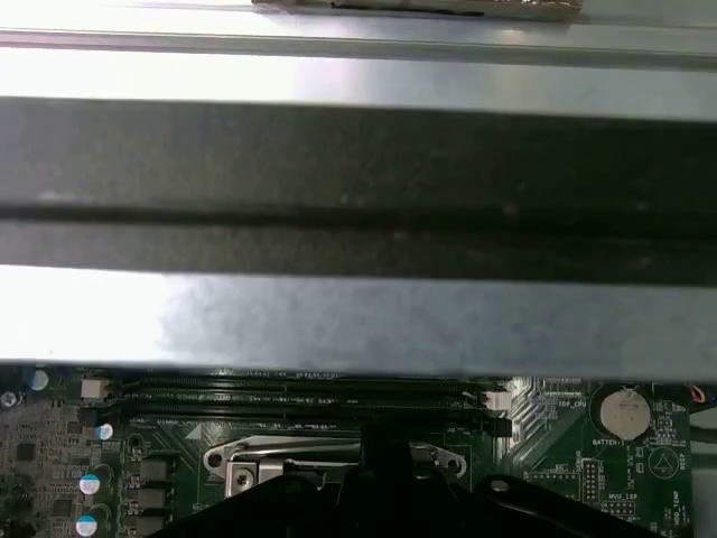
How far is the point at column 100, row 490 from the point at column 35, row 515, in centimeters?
2.7 centimeters
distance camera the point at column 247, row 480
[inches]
6.6 inches
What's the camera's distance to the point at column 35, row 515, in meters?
0.170 meters
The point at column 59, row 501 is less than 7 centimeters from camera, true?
No
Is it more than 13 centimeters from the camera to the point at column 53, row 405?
Yes
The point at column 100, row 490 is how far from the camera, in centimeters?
16.9 centimeters
